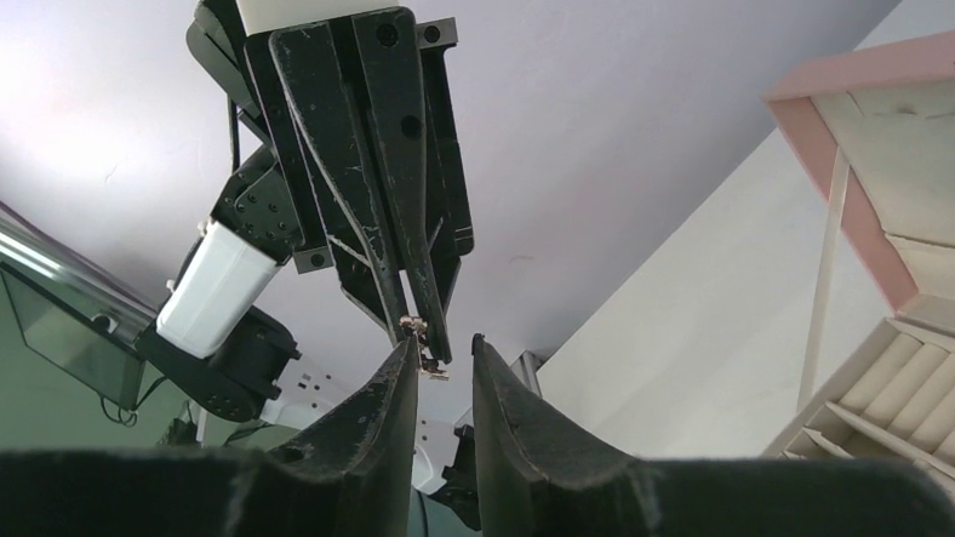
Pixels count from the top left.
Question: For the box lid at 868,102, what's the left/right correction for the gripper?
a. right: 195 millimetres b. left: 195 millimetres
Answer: a.

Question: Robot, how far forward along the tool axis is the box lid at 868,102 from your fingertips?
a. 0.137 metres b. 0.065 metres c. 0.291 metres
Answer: a.

